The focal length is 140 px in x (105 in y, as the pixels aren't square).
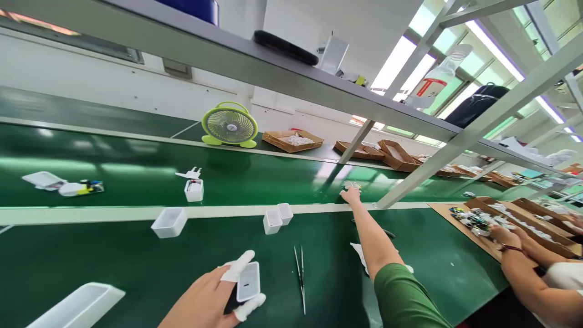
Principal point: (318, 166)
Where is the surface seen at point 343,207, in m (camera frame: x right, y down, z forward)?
(0.089, 0.193, 0.504)

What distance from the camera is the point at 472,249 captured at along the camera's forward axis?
54.9 cm

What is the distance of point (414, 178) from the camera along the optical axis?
49.5cm

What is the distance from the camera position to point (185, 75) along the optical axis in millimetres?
1376

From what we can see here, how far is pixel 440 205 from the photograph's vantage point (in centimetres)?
81.4

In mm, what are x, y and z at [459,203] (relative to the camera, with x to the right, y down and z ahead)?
(923, 323, 925)

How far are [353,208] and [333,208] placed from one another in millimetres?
69

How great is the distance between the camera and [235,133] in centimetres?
67.9

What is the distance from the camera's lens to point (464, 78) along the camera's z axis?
216.5 cm

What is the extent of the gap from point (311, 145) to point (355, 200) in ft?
2.026

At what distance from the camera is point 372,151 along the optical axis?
1.347 metres

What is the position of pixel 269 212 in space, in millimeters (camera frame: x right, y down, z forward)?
(-127, 160, 370)

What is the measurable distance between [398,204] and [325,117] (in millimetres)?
1748

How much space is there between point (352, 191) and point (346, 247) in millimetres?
250

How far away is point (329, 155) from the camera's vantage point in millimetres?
1013

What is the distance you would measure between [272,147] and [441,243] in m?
0.982

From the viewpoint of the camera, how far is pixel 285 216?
0.369 metres

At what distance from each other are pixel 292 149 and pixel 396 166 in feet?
2.882
